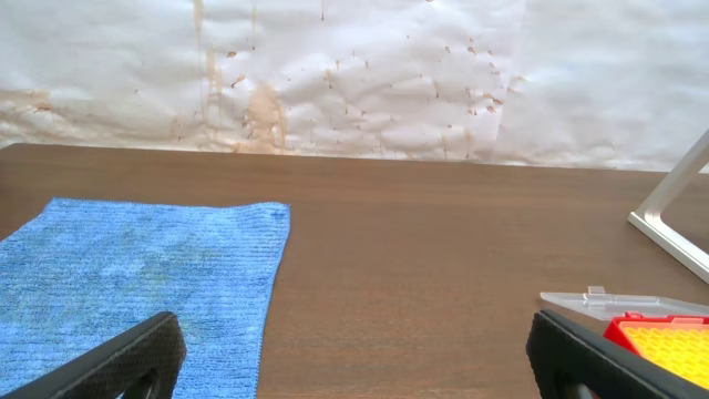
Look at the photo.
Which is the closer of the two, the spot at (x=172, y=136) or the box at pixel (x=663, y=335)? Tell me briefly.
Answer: the box at pixel (x=663, y=335)
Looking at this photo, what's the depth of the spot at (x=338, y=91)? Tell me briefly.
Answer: Its depth is about 57.7 cm.
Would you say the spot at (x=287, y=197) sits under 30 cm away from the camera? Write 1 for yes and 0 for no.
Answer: 0
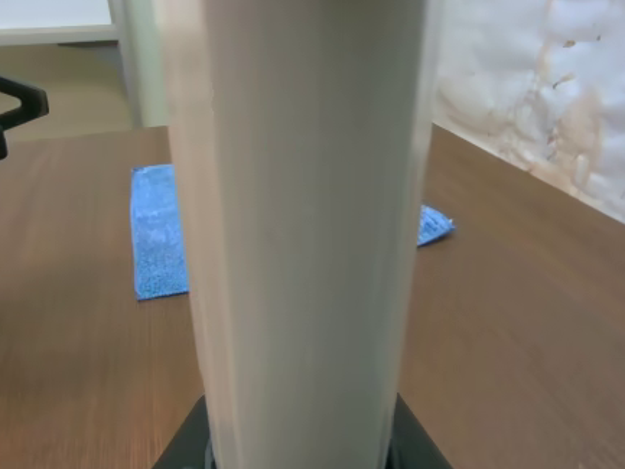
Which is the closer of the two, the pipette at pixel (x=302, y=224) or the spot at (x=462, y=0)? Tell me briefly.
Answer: the pipette at pixel (x=302, y=224)
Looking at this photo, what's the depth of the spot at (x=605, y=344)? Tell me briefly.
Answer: Its depth is about 34.7 cm.
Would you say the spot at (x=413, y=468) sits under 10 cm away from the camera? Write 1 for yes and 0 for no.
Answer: 1
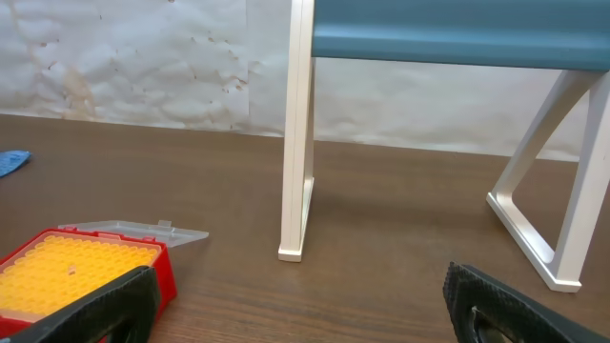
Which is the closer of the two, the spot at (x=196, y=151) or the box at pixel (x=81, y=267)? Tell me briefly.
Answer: the box at pixel (x=81, y=267)
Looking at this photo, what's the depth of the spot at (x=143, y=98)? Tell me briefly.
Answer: Its depth is about 66.6 cm.
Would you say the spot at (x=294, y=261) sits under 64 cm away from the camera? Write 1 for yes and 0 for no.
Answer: 1
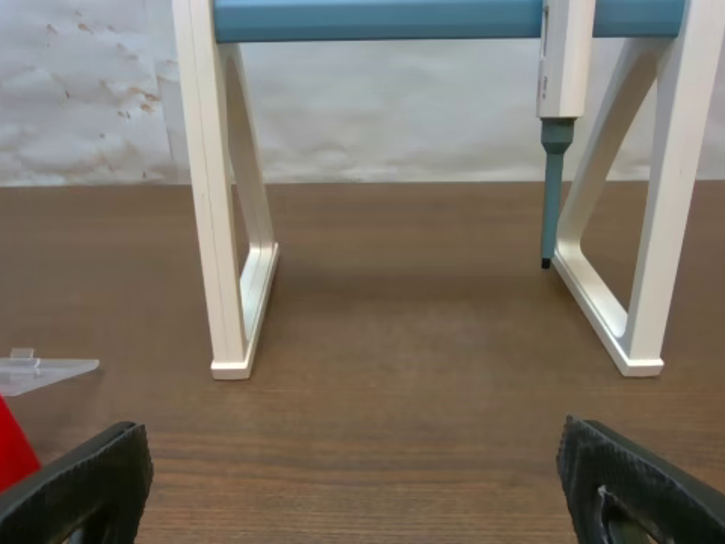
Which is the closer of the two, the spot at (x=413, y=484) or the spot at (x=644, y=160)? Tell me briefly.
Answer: the spot at (x=413, y=484)
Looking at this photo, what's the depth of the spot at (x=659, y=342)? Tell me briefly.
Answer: Its depth is about 33.9 cm.
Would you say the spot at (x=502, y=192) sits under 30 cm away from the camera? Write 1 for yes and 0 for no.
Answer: 0
